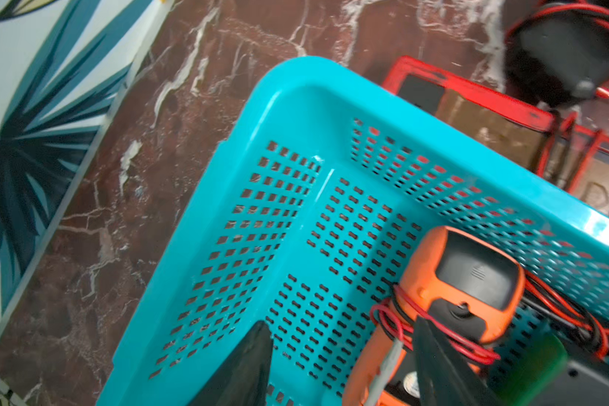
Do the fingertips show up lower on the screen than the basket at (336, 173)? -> Yes.
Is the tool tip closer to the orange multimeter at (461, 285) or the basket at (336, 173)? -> The orange multimeter is closer.
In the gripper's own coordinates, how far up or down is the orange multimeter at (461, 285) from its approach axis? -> Move 46 mm down.
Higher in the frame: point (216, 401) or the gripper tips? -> The gripper tips are higher in the frame.
